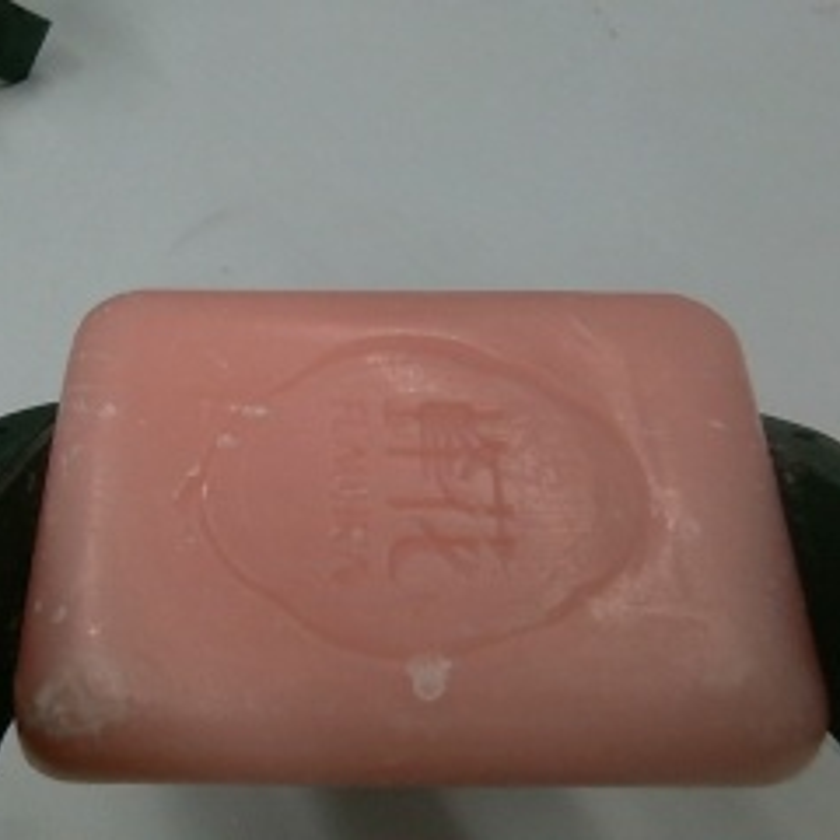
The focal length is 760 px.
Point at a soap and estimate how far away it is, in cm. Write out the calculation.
Position in the image: (414, 565)
Endpoints: (40, 537), (785, 537)
Apparent size = 785 - 40 = 745 px
True size ≈ 7.5 cm
Distance from the camera = focal length * true size / apparent size = 760 * 7.5 / 745 = 7.7 cm
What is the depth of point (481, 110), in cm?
23.3
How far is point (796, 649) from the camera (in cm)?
7.2
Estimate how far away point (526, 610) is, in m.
0.07
